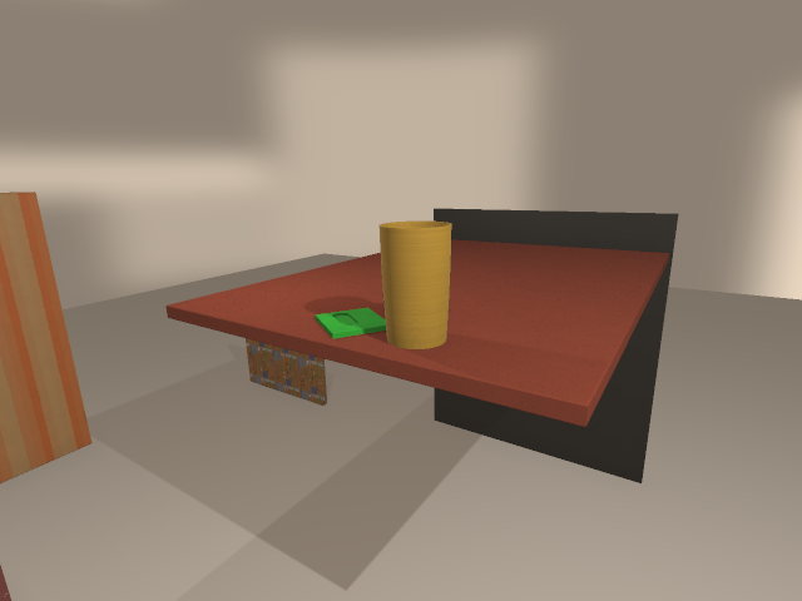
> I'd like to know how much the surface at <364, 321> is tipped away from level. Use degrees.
1°.
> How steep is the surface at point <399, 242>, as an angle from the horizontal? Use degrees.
89°.
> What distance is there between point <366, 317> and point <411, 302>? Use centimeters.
18.3cm.
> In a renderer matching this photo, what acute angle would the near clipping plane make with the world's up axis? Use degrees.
15°.
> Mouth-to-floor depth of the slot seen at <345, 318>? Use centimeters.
0.5cm.
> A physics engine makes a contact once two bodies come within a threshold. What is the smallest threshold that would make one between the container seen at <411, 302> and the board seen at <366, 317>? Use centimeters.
1.6cm.
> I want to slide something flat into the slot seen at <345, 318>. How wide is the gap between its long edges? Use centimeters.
3.2cm.
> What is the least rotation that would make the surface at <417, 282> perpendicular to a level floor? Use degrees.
2°.
